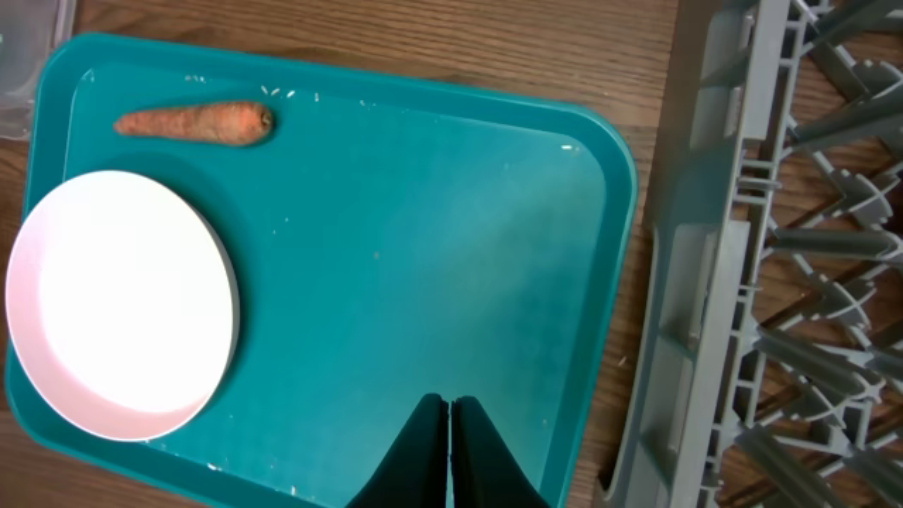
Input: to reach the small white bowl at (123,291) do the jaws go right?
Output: no
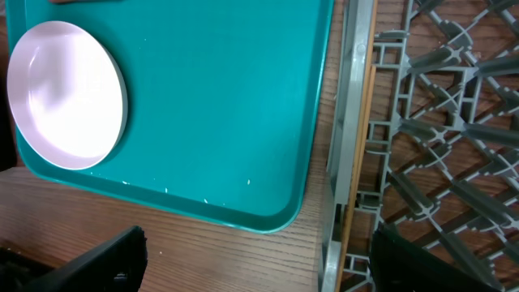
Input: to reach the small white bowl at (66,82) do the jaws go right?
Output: no
